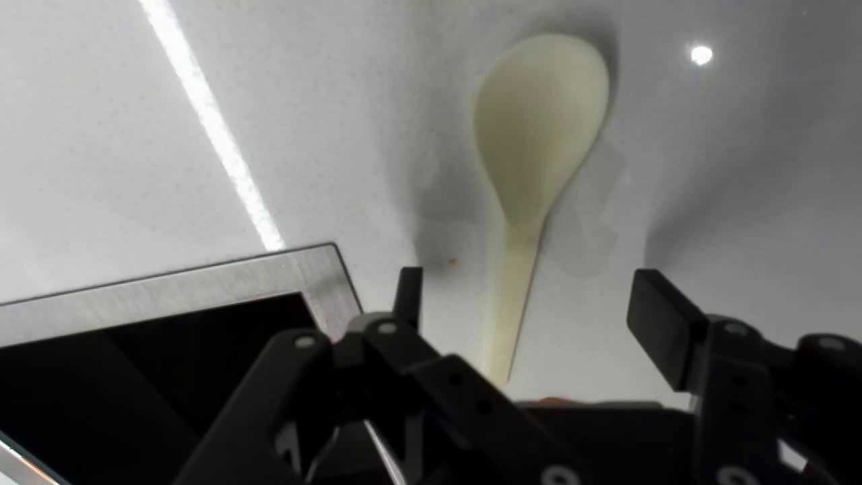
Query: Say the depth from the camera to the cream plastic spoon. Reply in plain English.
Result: The cream plastic spoon lies at roughly 13.2 centimeters from the camera.
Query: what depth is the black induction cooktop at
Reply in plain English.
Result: The depth of the black induction cooktop is 20.7 centimeters.
